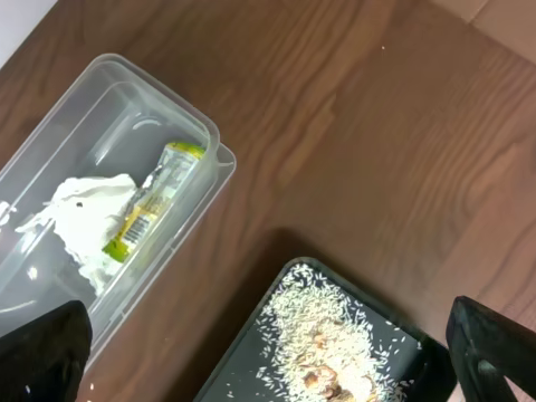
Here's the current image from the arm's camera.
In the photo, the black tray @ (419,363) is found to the right of the gripper.
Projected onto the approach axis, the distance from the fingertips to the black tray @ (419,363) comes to 19 centimeters.
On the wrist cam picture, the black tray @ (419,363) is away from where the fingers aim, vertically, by 23 centimeters down.
